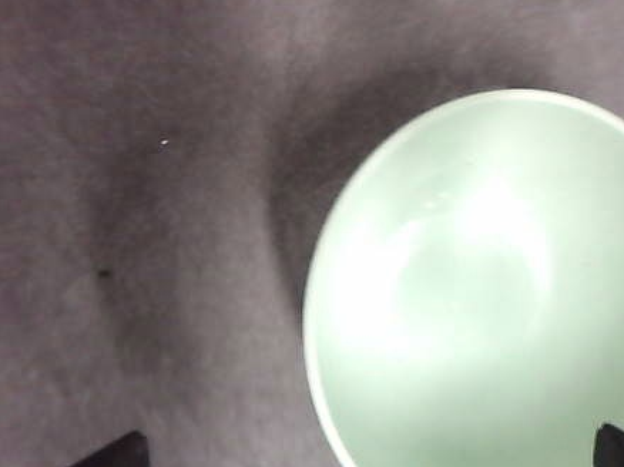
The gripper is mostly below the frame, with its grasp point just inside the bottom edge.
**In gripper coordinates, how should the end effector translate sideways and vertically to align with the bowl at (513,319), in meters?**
It's 0.051 m to the right and 0.024 m down in the gripper's frame.

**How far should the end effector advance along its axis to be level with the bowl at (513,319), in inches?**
It's 4.7 in.

